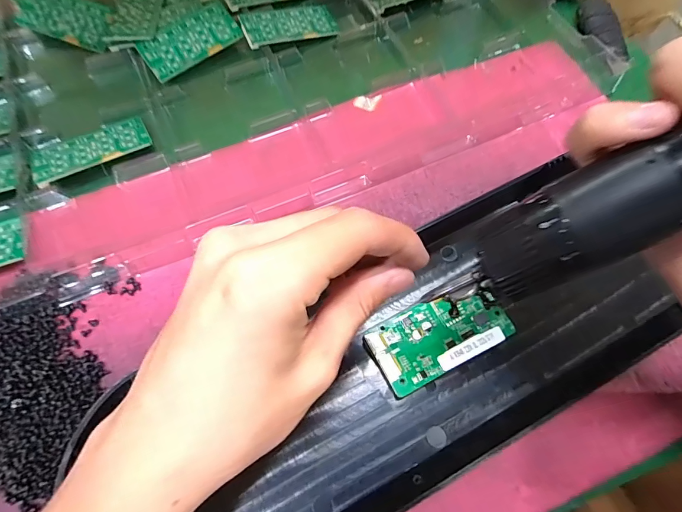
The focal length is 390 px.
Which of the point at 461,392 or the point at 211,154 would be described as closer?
the point at 461,392

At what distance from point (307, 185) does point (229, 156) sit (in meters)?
0.08

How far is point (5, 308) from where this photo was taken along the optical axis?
273 millimetres

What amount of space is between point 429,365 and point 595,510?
28.86 inches

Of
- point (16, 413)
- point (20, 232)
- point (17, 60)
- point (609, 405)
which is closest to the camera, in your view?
point (16, 413)

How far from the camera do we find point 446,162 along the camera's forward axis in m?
0.34

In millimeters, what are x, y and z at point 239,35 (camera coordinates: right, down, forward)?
(-100, -217, 383)

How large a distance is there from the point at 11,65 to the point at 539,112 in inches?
19.72

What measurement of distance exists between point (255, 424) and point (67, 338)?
220mm

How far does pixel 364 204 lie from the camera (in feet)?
1.05

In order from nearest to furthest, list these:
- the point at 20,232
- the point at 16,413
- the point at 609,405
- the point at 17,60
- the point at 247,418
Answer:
1. the point at 247,418
2. the point at 16,413
3. the point at 609,405
4. the point at 20,232
5. the point at 17,60

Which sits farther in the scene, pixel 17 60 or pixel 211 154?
pixel 17 60

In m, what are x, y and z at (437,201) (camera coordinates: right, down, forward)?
(0.079, -0.044, 0.324)

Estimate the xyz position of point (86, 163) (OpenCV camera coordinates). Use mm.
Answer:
(-211, -77, 318)

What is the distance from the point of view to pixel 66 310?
0.28m

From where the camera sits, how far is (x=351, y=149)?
34.2 cm

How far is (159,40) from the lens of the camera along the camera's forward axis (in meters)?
0.37

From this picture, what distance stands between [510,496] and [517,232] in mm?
191

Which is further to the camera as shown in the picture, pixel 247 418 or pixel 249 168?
pixel 249 168

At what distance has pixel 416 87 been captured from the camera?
0.37 meters

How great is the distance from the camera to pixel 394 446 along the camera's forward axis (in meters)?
0.25

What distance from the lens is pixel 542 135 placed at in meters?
0.35

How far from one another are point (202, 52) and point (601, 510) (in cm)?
95.3
